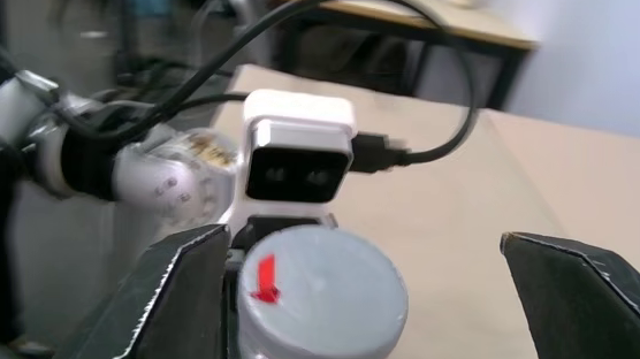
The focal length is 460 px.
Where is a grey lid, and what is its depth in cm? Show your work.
Location: (334, 322)
Edge pixels: (238, 293), (407, 308)
Apparent size = sqrt((407 - 238)^2 + (308 - 293)^2) = 170 px
Physical size ≈ 4.6 cm
Distance = focal length * physical size / apparent size = 460 * 4.6 / 170 = 12.4 cm
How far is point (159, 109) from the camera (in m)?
0.266
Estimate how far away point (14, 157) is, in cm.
29.0
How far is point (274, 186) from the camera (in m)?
0.197
